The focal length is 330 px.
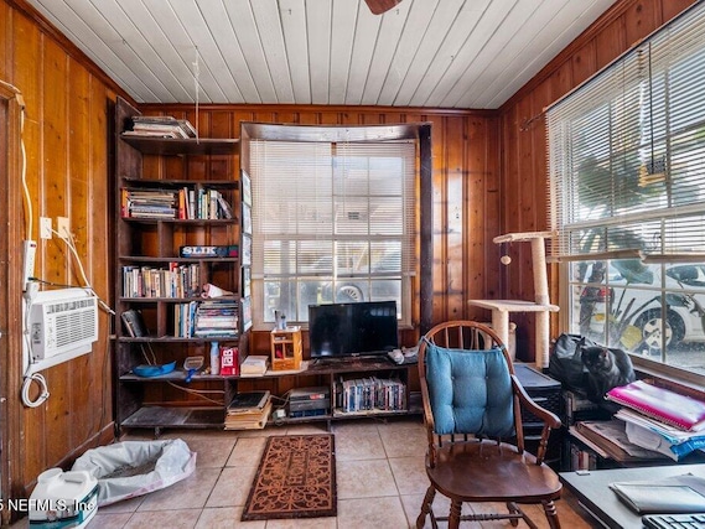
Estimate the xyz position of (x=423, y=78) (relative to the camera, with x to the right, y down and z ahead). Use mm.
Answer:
(541, -1424, 2498)

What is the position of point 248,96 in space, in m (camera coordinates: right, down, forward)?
(-0.87, -1.40, 2.71)

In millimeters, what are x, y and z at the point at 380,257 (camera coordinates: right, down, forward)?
(264, -68, 3010)

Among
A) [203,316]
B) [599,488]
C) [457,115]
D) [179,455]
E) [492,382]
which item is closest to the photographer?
[599,488]

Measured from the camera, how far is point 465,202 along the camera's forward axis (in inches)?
120

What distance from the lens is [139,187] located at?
2628 mm

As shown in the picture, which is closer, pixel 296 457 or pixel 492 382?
pixel 492 382

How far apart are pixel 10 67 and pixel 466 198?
3.18 metres

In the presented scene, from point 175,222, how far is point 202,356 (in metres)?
1.14

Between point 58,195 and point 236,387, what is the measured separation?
187 cm

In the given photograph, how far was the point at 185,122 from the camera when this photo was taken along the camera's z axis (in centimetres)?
254

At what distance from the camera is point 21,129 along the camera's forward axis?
1.74 m

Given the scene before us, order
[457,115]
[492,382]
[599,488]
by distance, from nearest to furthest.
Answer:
[599,488] → [492,382] → [457,115]

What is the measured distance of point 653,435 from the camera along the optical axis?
1422 mm

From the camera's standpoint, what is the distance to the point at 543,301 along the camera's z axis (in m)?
2.24

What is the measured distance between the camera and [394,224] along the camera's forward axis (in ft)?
9.88

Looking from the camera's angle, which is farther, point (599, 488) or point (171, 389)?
point (171, 389)

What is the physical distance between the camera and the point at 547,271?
244cm

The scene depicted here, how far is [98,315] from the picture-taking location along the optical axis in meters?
2.31

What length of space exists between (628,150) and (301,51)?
2036 millimetres

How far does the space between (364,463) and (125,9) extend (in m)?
3.02

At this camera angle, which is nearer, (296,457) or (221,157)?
(296,457)

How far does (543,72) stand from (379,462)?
2.99 metres
